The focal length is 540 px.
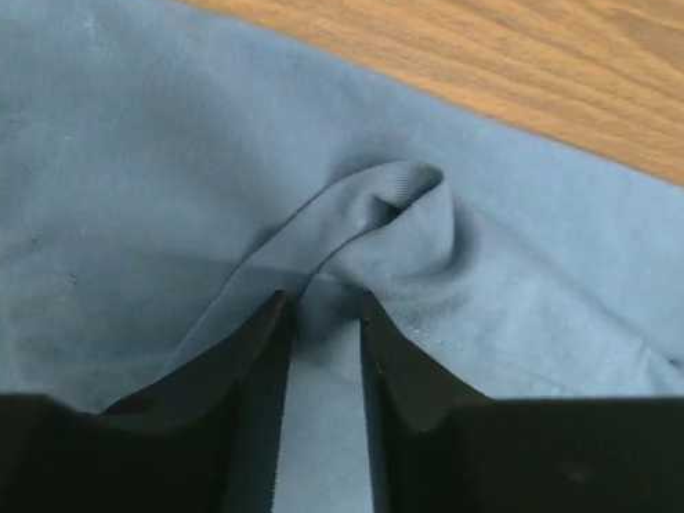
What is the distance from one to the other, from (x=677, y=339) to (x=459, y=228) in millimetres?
129

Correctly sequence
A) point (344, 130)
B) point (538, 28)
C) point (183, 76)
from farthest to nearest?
point (538, 28) > point (344, 130) > point (183, 76)

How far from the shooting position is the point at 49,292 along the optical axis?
12.5 cm

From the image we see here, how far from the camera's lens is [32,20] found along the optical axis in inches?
4.25

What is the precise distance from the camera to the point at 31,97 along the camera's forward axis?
114 mm

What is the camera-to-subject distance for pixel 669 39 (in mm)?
193

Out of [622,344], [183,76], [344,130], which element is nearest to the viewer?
[183,76]

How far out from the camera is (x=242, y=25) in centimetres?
13.0

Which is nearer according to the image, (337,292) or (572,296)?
(337,292)

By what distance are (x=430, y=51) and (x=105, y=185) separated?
98 mm

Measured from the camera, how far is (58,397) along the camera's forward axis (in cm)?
13.1

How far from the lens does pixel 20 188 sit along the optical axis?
0.386 feet

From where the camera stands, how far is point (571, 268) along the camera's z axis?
18.9cm

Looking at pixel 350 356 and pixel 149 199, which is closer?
pixel 149 199

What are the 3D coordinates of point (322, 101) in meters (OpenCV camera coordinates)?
(-0.005, -0.041, 0.142)

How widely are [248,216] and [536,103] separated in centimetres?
10.4

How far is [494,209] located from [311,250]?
0.063m

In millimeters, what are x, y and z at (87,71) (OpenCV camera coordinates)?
(-55, -40, 116)

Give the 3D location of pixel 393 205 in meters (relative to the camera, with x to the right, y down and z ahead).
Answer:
(0.014, -0.014, 0.151)

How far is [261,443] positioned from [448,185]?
0.281 feet

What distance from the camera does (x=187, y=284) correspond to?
0.453 feet

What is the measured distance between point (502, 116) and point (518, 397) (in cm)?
9.6
